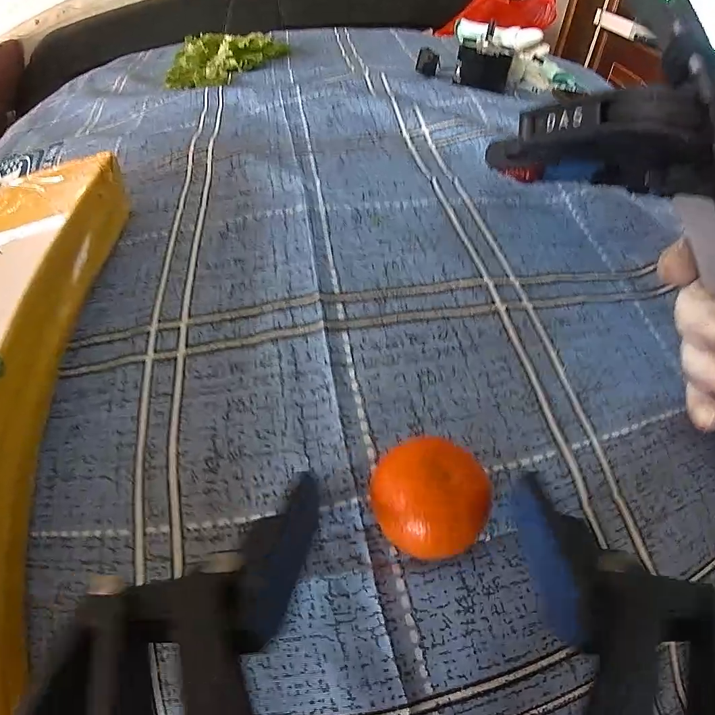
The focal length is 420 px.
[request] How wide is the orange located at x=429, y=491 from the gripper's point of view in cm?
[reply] About 3.5 cm
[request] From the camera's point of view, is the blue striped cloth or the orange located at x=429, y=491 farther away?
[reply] The blue striped cloth
